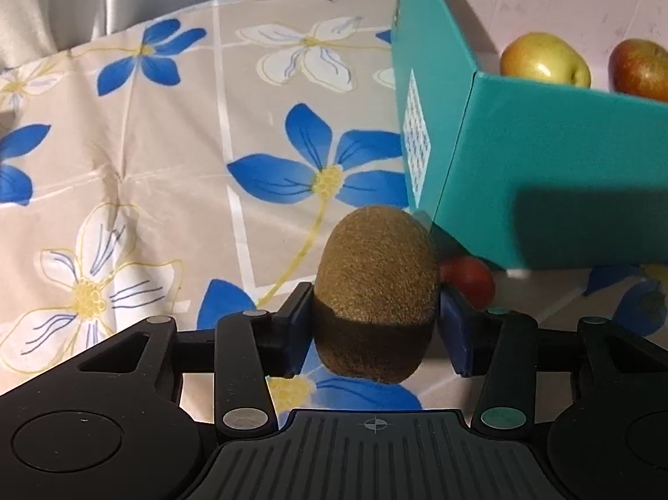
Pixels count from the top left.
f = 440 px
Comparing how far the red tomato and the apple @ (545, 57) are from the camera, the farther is the apple.
